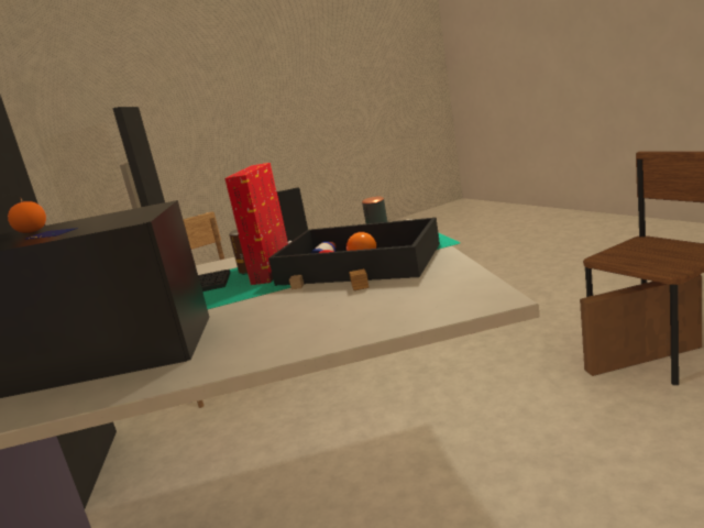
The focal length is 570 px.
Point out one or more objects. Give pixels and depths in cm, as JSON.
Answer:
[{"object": "cube", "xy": [359, 279], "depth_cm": 130.4}, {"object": "box", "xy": [256, 219], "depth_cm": 143.8}]

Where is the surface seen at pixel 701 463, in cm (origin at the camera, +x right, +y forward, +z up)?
(112.8, 183.9, -64.5)

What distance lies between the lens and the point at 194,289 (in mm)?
1227

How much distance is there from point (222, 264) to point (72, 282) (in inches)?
28.67

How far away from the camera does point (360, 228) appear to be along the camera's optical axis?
5.241ft

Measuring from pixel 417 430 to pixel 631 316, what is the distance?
1020 mm

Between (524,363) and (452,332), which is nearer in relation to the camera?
(452,332)

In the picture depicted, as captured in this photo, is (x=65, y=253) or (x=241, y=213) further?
(x=241, y=213)

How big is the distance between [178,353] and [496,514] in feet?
3.99

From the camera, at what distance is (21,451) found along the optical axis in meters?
1.65

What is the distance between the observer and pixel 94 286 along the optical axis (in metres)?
1.04

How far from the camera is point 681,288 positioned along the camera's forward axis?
7.855ft

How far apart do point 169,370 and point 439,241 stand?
0.79 meters

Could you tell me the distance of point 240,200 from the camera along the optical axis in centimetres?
142.4

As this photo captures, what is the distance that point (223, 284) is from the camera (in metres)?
1.51

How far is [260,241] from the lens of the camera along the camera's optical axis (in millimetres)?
1450

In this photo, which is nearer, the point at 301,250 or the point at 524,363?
the point at 301,250

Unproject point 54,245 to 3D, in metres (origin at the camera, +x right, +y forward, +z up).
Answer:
(-0.531, 1.017, 0.032)
